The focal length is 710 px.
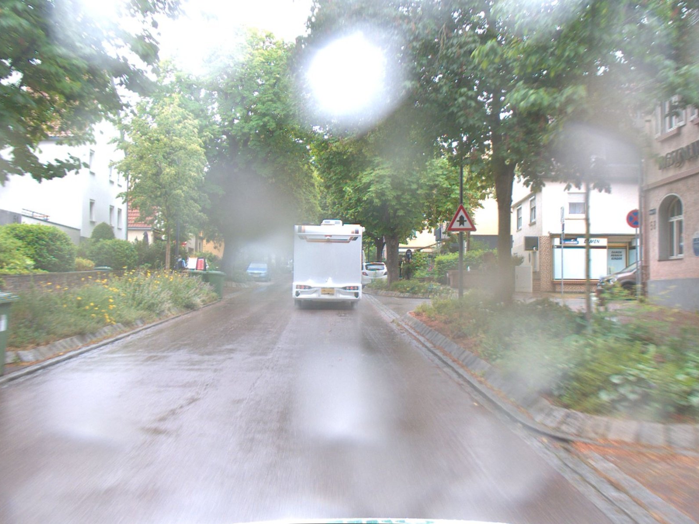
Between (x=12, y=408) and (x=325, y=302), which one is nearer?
(x=12, y=408)

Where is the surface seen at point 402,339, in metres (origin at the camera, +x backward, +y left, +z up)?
(-14.35, -1.07, -1.50)

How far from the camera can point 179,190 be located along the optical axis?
2383 cm

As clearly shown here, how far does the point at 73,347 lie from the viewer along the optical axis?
11.9 metres

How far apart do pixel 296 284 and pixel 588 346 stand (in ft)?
51.8

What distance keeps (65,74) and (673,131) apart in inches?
628

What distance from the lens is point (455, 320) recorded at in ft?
47.4

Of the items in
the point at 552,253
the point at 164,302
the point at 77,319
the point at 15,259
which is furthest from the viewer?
the point at 552,253

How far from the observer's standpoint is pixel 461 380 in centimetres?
931

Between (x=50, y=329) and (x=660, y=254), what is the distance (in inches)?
663

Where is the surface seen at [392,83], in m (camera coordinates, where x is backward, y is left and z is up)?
(-11.40, -0.69, 2.76)

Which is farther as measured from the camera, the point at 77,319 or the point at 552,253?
the point at 552,253

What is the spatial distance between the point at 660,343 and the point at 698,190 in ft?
42.8

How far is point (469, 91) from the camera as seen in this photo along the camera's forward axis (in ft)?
38.9

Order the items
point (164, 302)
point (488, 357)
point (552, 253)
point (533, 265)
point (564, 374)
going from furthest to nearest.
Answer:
1. point (533, 265)
2. point (552, 253)
3. point (164, 302)
4. point (488, 357)
5. point (564, 374)

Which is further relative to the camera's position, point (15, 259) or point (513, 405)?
point (15, 259)

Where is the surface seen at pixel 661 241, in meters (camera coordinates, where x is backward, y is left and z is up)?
(-20.80, -9.16, 0.57)

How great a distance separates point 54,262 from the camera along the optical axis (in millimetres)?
24395

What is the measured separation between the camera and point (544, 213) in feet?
115

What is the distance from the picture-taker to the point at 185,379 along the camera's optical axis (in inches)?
353

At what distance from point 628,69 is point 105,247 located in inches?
1154

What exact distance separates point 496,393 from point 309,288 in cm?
1443

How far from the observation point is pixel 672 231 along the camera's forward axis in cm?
2074
